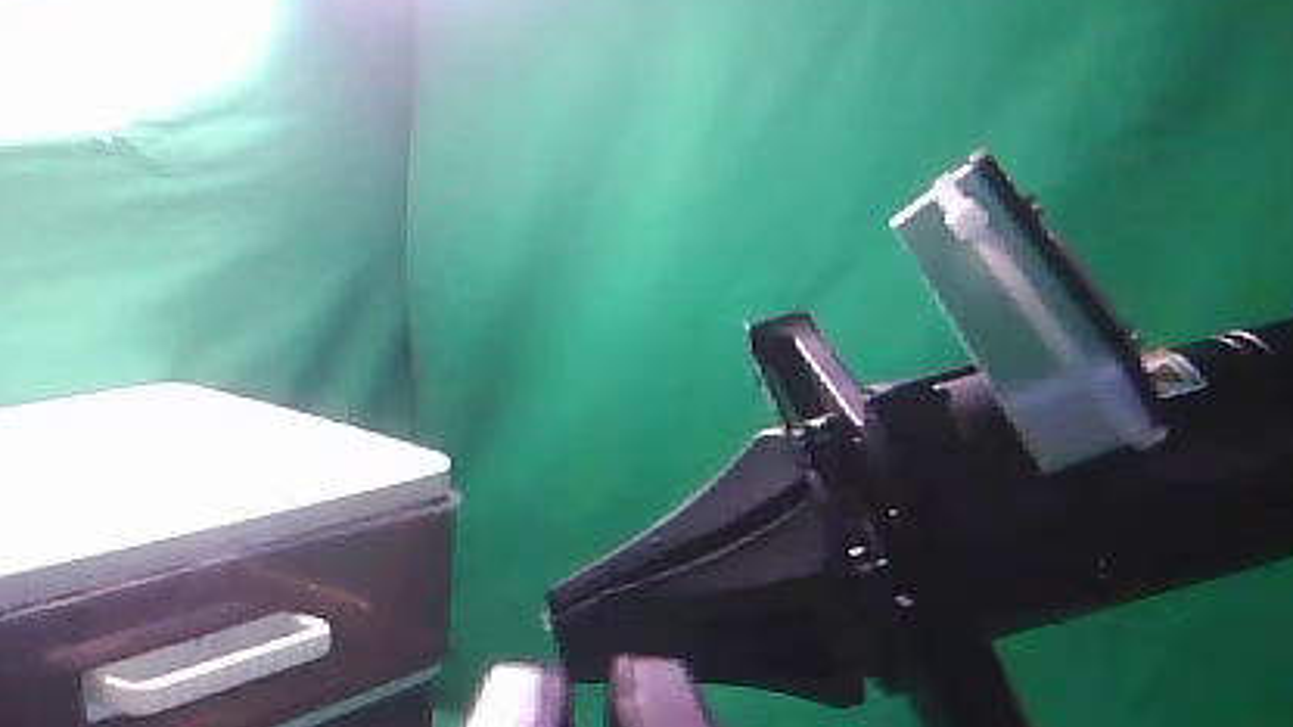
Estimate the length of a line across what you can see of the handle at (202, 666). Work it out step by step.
True size ≈ 10.1 cm
Edges: (86, 703), (327, 628)
Size in pixels = sqrt((327 - 86)^2 + (703 - 628)^2) = 252 px
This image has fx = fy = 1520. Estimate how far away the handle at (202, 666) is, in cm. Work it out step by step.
Distance = focal length * true size / size in pixels = 1520 * 10.1 / 252 = 60.9 cm
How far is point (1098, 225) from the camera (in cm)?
72.1
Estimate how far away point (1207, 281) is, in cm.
69.8
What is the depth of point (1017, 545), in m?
0.33
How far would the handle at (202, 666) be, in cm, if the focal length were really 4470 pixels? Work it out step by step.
Distance = focal length * true size / size in pixels = 4470 * 10.1 / 252 = 179.2 cm
